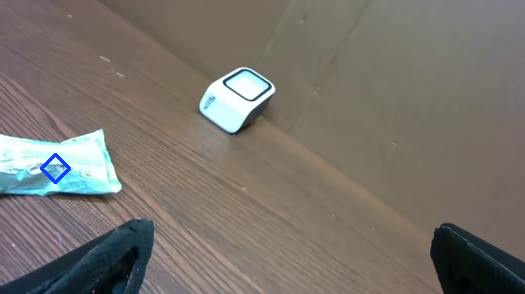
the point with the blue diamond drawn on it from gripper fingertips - 27.0 centimeters
